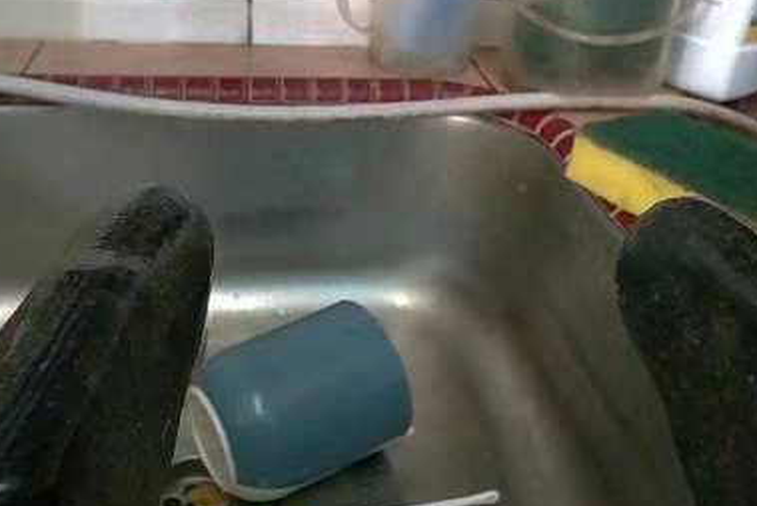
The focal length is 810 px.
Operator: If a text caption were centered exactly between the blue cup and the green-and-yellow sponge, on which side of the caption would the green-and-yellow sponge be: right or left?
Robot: right
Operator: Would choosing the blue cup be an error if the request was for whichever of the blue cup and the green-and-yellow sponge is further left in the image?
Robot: no
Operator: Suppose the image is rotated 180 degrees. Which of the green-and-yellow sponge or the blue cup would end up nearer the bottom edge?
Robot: the green-and-yellow sponge
